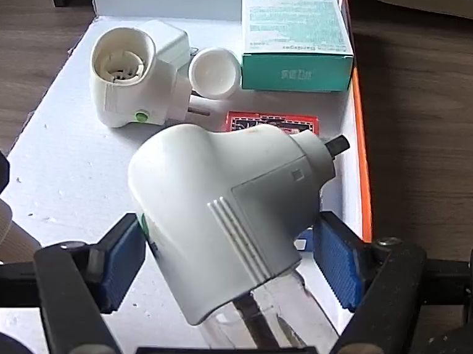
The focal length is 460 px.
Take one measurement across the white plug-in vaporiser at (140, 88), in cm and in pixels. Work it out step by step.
Actual span ≈ 6.2 cm
Opposite edges: (137, 28), (142, 122)
Span in pixels = √((142 - 137)² + (122 - 28)²) = 94 px
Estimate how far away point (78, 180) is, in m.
0.280
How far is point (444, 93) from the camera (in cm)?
33.7
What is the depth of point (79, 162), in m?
0.292
